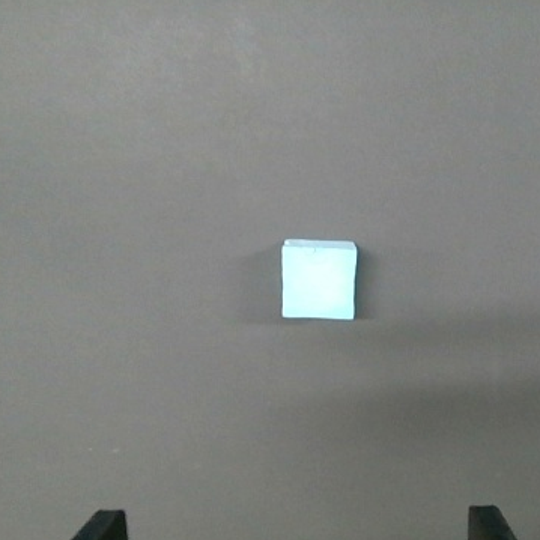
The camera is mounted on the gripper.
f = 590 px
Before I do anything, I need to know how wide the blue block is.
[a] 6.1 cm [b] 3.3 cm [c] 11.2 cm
[a] 6.1 cm
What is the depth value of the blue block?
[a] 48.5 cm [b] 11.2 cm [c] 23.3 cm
[a] 48.5 cm
